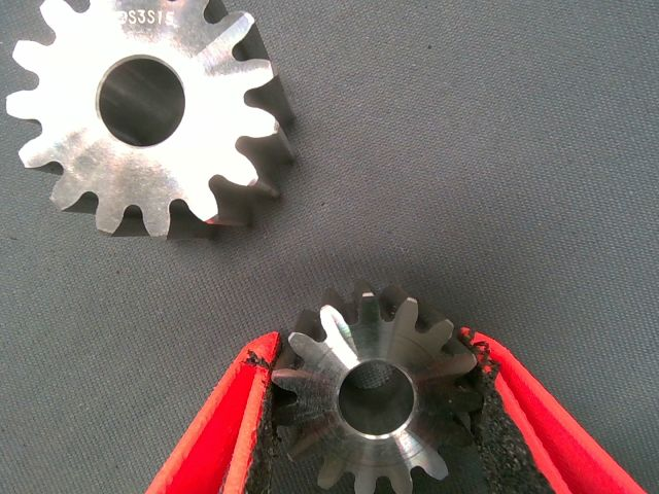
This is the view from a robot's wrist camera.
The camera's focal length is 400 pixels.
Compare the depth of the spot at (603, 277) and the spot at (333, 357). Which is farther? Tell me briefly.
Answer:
The spot at (603, 277), it's more distant.
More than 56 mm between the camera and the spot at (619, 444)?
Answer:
yes
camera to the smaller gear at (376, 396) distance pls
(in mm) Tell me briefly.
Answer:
I'd say 87 mm.
